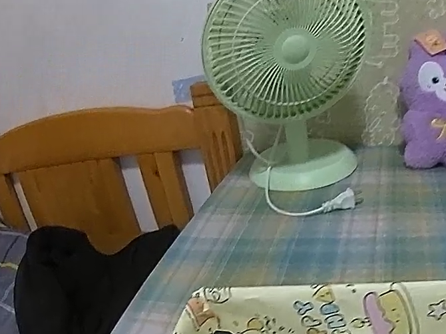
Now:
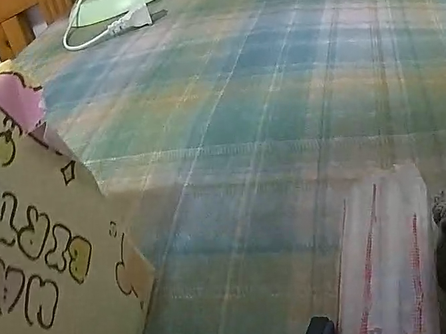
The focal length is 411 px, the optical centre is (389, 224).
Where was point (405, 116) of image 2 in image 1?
out of view
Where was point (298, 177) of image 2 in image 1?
out of view
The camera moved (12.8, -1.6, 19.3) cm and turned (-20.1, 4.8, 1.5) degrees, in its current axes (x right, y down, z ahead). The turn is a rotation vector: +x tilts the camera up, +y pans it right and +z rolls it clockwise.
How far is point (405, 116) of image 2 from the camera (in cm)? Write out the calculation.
Match in image 1: out of view, so can't triangulate
Depth ≈ 20.0 cm
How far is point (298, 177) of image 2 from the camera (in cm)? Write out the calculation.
Match in image 1: out of view, so can't triangulate
Depth ≈ 17.2 cm
